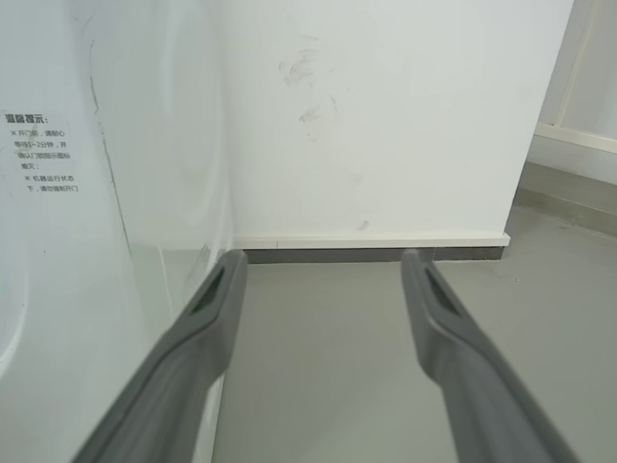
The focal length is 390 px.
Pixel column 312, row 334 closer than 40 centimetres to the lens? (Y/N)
N
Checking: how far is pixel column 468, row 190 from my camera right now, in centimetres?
Maybe 94.6 centimetres.
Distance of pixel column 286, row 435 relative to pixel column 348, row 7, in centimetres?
It comes to 76.7 centimetres.
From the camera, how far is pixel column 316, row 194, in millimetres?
Somewhere near 934 millimetres.
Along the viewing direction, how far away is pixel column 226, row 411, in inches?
25.6 inches, roughly.
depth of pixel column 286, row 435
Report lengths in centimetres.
Its depth is about 61.3 centimetres.
